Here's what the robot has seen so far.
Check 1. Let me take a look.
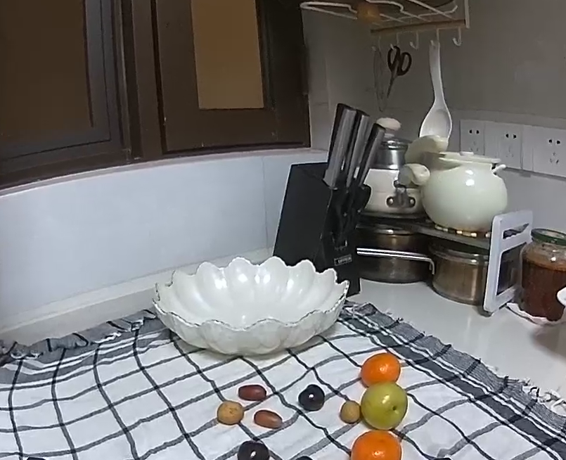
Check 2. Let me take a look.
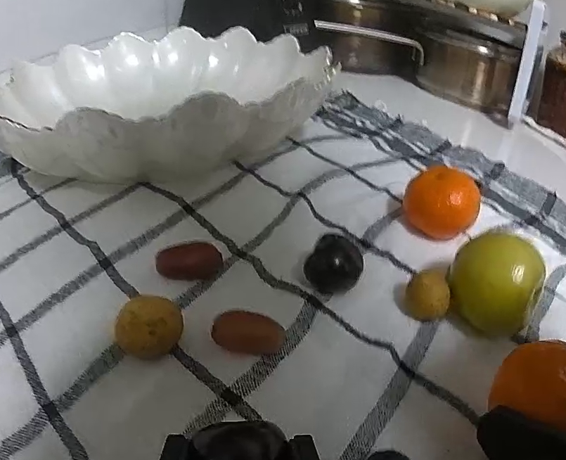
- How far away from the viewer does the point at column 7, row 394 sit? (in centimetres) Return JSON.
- {"result_cm": 14.1}
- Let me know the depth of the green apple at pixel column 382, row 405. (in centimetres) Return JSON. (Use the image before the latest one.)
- {"result_cm": 38.3}
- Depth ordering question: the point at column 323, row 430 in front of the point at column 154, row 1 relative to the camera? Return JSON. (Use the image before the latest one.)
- {"result": true}
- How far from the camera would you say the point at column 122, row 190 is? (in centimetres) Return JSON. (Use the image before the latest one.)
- {"result_cm": 67.2}
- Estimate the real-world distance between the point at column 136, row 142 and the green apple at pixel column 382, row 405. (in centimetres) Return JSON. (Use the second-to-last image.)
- {"result_cm": 62.3}
